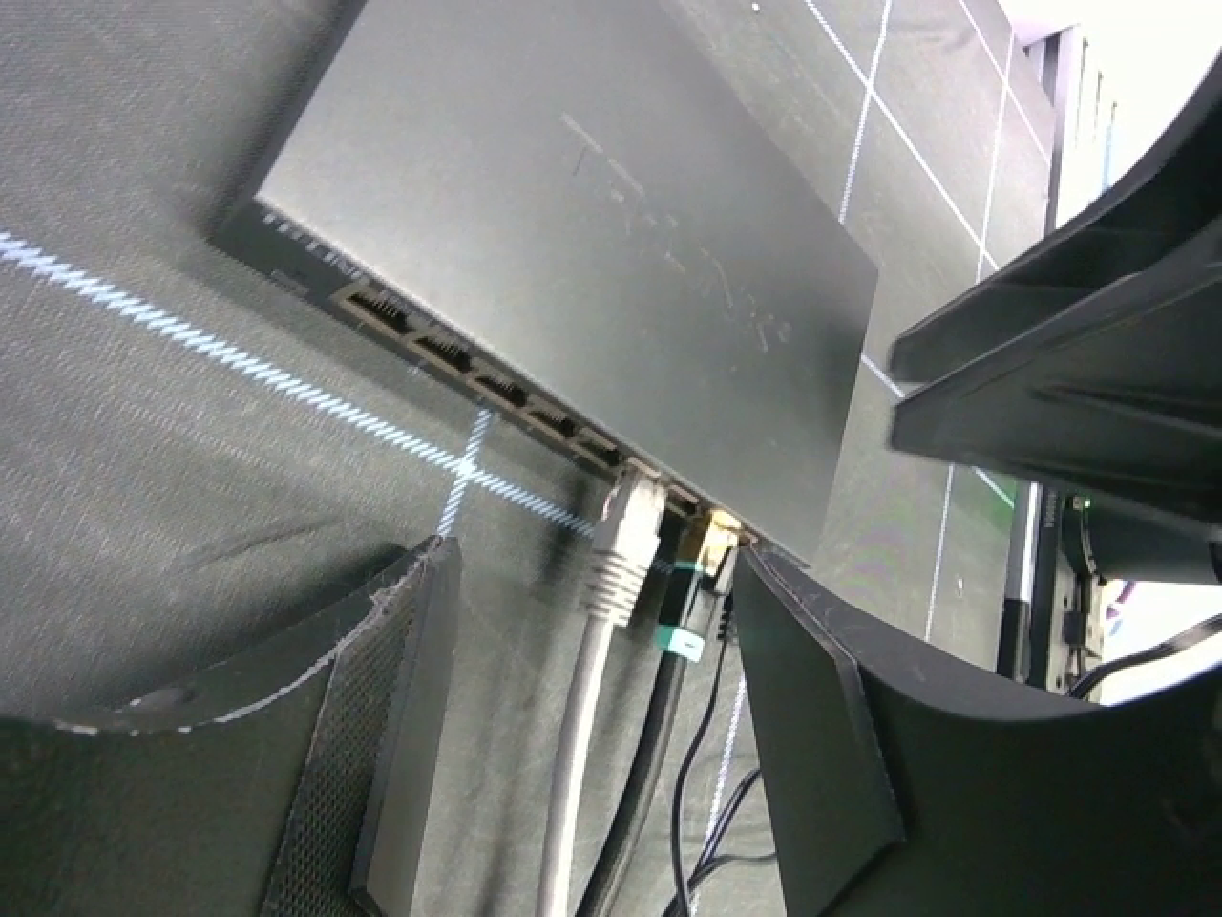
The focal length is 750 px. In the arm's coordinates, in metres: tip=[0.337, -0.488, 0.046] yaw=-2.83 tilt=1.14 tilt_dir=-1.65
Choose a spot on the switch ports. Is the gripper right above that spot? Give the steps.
Switch ports: pixel (480, 383)
Going straight down, the gripper lands at: (521, 555)
Gap right in the picture ~ -0.019 m
Gap up in the picture ~ 0.035 m
Picture right, in the arm's axes = (cos(yaw), sin(yaw)) = (cos(-2.83), sin(-2.83)) = (-0.952, -0.307)
Picture up, in the arm's axes = (-sin(yaw), cos(yaw)) = (0.307, -0.952)
Move = gap right * picture right + gap up * picture up = -0.019 * (-0.952, -0.307) + 0.035 * (0.307, -0.952) = (0.029, -0.027) m
Target = tip + move = (0.337, -0.488) + (0.029, -0.027) = (0.366, -0.515) m
Distance to move = sqrt(0.029**2 + (-0.027)**2) = 0.040 m
Lined up (within 0.02 m)? 0.040 >= 0.02, so no
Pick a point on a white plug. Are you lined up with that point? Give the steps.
White plug: pixel (621, 545)
Going straight down, the gripper lands at: (521, 555)
Gap right in the picture ~ 0.015 m
Gap up in the picture ~ 0.002 m
Picture right, in the arm's axes = (cos(yaw), sin(yaw)) = (cos(-2.83), sin(-2.83)) = (-0.952, -0.307)
Picture up, in the arm's axes = (-sin(yaw), cos(yaw)) = (0.307, -0.952)
Move = gap right * picture right + gap up * picture up = 0.015 * (-0.952, -0.307) + 0.002 * (0.307, -0.952) = (-0.014, -0.007) m
Target = tip + move = (0.337, -0.488) + (-0.014, -0.007) = (0.323, -0.495) m
Distance to move = sqrt((-0.014)**2 + (-0.007)**2) = 0.016 m
Lined up (within 0.02 m)? 0.016 < 0.02, so yes
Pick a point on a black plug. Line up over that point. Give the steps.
Black plug: pixel (686, 616)
Going straight down, the gripper lands at: (521, 555)
Gap right in the picture ~ 0.038 m
Gap up in the picture ~ -0.015 m
Picture right, in the arm's axes = (cos(yaw), sin(yaw)) = (cos(-2.83), sin(-2.83)) = (-0.952, -0.307)
Picture up, in the arm's axes = (-sin(yaw), cos(yaw)) = (0.307, -0.952)
Move = gap right * picture right + gap up * picture up = 0.038 * (-0.952, -0.307) + (-0.015) * (0.307, -0.952) = (-0.041, 0.003) m
Target = tip + move = (0.337, -0.488) + (-0.041, 0.003) = (0.296, -0.485) m
Distance to move = sqrt((-0.041)**2 + 0.003**2) = 0.041 m
Lined up already (within 0.02 m)? 0.041 >= 0.02, so no
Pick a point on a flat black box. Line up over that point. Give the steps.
Flat black box: pixel (575, 213)
Going straight down, the gripper lands at: (521, 555)
Gap right in the picture ~ -0.007 m (measured in the arm's xy plane; from this camera angle, the point appears right of the landing spot)
Gap up in the picture ~ 0.070 m
Picture right, in the arm's axes = (cos(yaw), sin(yaw)) = (cos(-2.83), sin(-2.83)) = (-0.952, -0.307)
Picture up, in the arm's axes = (-sin(yaw), cos(yaw)) = (0.307, -0.952)
Move = gap right * picture right + gap up * picture up = -0.007 * (-0.952, -0.307) + 0.070 * (0.307, -0.952) = (0.028, -0.064) m
Target = tip + move = (0.337, -0.488) + (0.028, -0.064) = (0.365, -0.552) m
Distance to move = sqrt(0.028**2 + (-0.064)**2) = 0.070 m
Lined up already (within 0.02 m)? 0.070 >= 0.02, so no
